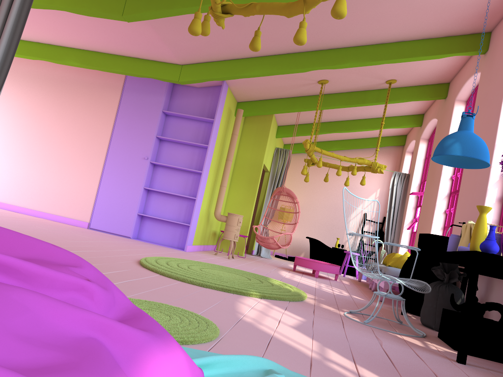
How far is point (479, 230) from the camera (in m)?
3.462
